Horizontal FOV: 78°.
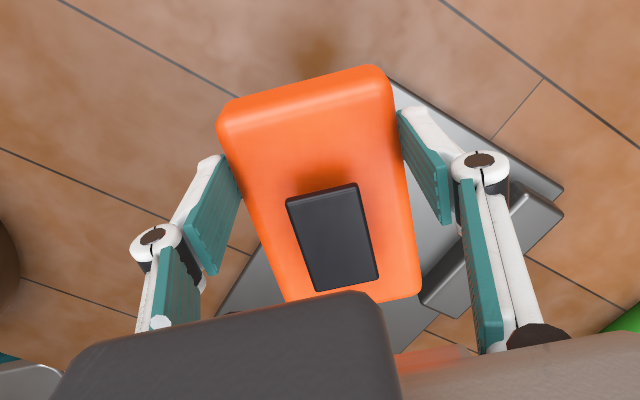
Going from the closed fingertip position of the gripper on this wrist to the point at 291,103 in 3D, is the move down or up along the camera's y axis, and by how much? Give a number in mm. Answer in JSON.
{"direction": "up", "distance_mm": 28}

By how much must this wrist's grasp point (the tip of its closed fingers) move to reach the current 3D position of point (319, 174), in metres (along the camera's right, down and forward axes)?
(0.002, 0.001, 0.009)

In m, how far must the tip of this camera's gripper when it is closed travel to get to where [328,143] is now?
0.014

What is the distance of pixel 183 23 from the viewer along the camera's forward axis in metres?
0.290

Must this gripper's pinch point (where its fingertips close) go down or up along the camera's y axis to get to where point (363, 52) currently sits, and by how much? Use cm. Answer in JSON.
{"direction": "up", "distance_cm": 10.1}

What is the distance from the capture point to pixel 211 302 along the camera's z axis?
43.1 centimetres

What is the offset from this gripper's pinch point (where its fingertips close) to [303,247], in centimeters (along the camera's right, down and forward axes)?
(-0.6, 3.4, 0.9)

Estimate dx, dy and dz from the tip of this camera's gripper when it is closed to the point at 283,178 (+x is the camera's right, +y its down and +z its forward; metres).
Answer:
(-0.015, 0.003, 0.009)

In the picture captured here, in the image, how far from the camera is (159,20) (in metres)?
0.289

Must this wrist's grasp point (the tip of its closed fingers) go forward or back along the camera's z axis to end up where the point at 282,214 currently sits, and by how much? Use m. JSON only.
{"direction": "forward", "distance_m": 0.019}

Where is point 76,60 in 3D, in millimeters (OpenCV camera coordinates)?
(-185, -106, 301)

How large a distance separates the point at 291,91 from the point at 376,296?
0.397 ft

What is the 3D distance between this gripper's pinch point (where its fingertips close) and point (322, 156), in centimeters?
0.9

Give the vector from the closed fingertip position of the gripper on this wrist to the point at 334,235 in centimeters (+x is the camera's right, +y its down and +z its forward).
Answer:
(0.8, 2.9, 0.6)

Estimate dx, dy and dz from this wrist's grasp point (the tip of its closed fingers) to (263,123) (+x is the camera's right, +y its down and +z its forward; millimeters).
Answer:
(-22, -20, -4)

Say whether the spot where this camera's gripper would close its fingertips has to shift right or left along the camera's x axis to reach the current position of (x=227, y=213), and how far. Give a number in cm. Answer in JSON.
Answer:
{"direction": "left", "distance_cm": 3.8}

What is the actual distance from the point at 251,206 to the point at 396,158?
2.83 inches

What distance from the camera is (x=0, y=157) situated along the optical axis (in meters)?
0.338

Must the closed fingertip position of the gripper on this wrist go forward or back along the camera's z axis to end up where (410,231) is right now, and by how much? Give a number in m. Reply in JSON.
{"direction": "forward", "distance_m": 0.030}

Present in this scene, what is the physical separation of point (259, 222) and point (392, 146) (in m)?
0.074
